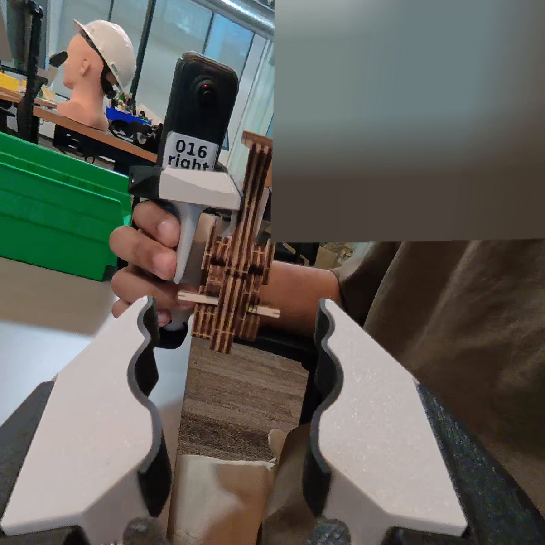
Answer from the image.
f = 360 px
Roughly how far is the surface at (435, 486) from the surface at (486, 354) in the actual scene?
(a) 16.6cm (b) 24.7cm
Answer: (a)
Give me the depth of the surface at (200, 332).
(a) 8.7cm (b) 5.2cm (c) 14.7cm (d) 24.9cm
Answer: (c)
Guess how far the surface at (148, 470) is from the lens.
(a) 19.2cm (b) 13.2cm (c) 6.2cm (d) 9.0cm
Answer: (c)
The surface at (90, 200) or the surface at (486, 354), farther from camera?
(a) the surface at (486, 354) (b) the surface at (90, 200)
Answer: (b)
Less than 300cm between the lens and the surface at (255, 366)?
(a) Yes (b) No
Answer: (a)
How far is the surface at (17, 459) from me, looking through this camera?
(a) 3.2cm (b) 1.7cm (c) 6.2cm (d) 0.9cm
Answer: (c)
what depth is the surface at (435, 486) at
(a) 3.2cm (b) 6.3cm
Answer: (b)
